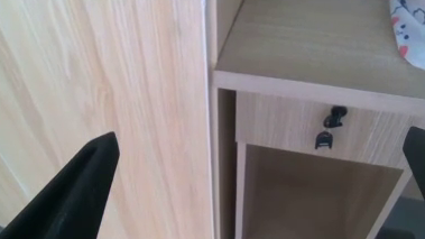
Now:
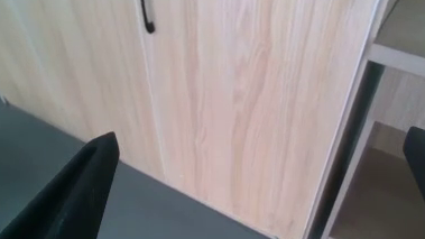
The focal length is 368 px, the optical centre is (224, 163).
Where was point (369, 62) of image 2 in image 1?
[219, 89]
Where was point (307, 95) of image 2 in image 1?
[168, 132]
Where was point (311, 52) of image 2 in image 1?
[155, 88]
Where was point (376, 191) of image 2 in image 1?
[278, 192]
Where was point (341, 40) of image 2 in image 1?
[182, 72]
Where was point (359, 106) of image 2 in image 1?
[227, 129]
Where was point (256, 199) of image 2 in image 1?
[156, 238]
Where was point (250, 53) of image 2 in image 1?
[93, 99]
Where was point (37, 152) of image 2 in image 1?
out of view
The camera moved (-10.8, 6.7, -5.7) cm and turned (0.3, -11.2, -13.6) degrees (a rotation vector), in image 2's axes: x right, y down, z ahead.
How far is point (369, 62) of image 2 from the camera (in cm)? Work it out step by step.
In image 1: (219, 89)
Lens distortion: small
With the camera's turn undone = (219, 89) rotated by (-0.3, 11.2, 13.6) degrees = (309, 99)
Parallax in x = 309 - 369 = -60 px
Pixels from centre = 309 - 224 = 85 px
Depth = (focal length * move right - pixels from centre * move ahead) / parallax = (368 * (-10.8) - 85 * (-5.7)) / (-60) = (-3974.4 - (-484.5)) / (-60) = -3489.9 / (-60) = 58.2 cm
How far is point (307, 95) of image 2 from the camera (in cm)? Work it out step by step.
In image 1: (168, 132)
Lens distortion: small
With the camera's turn undone = (168, 132) rotated by (-0.3, 11.2, 13.6) degrees = (248, 130)
Parallax in x = 248 - 307 = -59 px
Pixels from centre = 248 - 224 = 24 px
Depth = (focal length * move right - pixels from centre * move ahead) / parallax = (368 * (-10.8) - 24 * (-5.7)) / (-59) = (-3974.4 - (-136.8)) / (-59) = -3837.6 / (-59) = 65.0 cm
